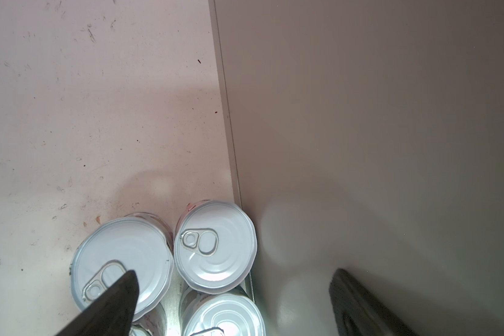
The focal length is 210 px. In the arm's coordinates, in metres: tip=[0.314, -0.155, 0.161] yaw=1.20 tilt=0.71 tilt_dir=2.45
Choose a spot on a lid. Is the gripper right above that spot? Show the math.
Lid: at (119, 259)
Spot straight below the gripper: (204, 250)
Gap right in the picture: about -0.066 m
Gap up in the picture: about -0.003 m
Picture right, in the arm's axes = (cos(yaw), sin(yaw)) = (cos(1.20), sin(1.20)) = (0.362, 0.932)
Picture up, in the arm's axes = (-sin(yaw), cos(yaw)) = (-0.932, 0.362)
Move = gap right * picture right + gap up * picture up = -0.066 * (0.362, 0.932) + (-0.003) * (-0.932, 0.362) = (-0.021, -0.063) m
Target = tip + move = (0.314, -0.155) + (-0.021, -0.063) = (0.293, -0.218) m
Distance to move = sqrt((-0.021)^2 + (-0.063)^2) = 0.066 m
Lined up (within 0.02 m)? 0.066 >= 0.02, so no
